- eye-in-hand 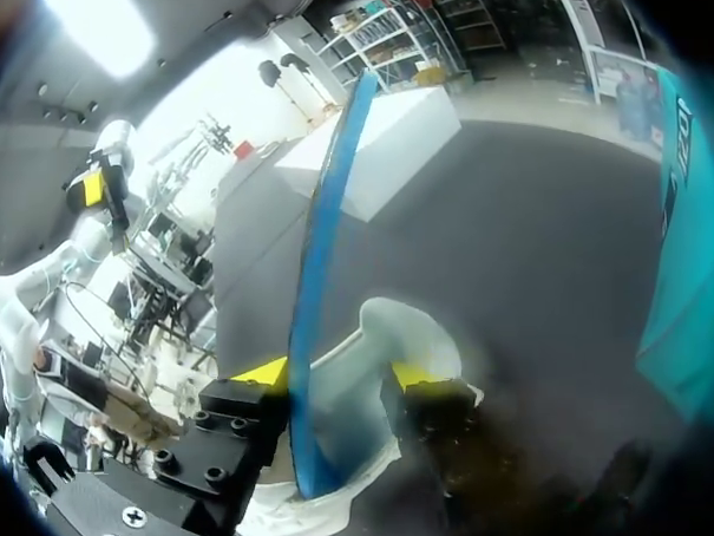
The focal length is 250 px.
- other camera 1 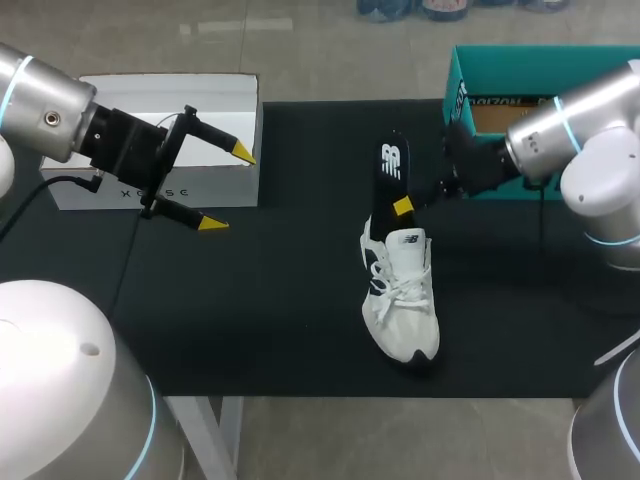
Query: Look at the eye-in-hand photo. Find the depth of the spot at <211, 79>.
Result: About 279.3 cm
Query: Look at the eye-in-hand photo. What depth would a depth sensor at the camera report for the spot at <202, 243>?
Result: About 286.2 cm
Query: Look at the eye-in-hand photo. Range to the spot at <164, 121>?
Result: About 264.8 cm
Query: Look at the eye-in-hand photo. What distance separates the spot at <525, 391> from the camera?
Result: About 14.4 cm
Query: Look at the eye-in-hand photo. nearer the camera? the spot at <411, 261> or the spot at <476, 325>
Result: The spot at <476, 325>
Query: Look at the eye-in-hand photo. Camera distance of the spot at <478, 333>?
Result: About 19.8 cm
